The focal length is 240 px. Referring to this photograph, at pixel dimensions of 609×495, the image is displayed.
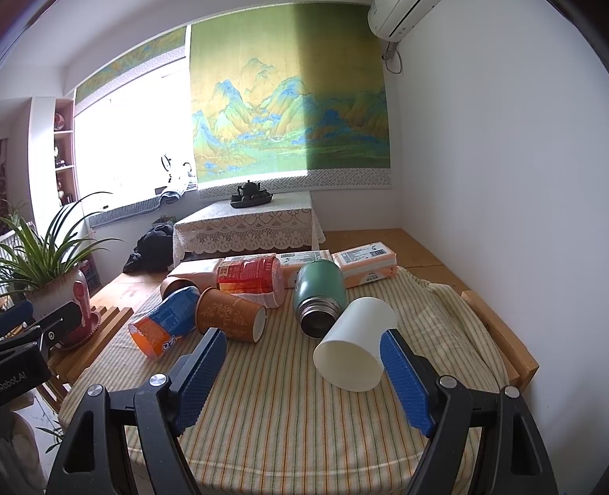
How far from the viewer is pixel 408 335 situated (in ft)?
0.98

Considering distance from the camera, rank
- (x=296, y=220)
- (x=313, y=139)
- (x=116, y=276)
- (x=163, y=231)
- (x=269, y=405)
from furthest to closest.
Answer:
(x=116, y=276) > (x=313, y=139) > (x=163, y=231) > (x=296, y=220) > (x=269, y=405)

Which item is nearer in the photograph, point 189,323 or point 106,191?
point 189,323

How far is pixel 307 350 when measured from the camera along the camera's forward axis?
11.88 inches

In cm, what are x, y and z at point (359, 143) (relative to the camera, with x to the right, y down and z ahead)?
(40.2, -76.4, 163.0)

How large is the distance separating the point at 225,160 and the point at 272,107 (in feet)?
1.73

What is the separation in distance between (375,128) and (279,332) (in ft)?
5.56

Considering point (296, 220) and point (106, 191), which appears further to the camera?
point (106, 191)

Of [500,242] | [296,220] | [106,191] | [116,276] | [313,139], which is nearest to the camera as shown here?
[500,242]

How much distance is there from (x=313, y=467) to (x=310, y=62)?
6.573ft

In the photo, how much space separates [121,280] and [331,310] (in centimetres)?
162.9

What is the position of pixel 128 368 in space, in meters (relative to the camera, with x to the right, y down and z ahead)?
(-0.261, 0.172, 0.253)

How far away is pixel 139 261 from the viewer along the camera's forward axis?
4.557 feet

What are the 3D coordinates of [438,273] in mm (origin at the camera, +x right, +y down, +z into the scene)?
(691, 123, 1112)

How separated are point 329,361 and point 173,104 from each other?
284.0cm

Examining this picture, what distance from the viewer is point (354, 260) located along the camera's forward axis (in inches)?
17.44

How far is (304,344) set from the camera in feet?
1.02

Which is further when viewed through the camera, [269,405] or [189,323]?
[189,323]

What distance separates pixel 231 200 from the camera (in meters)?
1.35

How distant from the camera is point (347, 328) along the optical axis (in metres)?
0.23

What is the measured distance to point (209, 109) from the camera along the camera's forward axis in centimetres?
152.6

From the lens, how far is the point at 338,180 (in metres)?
1.73

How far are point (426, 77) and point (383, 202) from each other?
1011 millimetres
